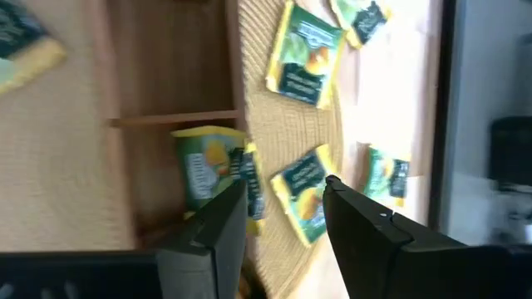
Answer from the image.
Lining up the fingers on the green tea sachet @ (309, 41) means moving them 2.7 cm to the right and 5.9 cm up.
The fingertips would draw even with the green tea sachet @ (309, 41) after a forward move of 15.2 cm.
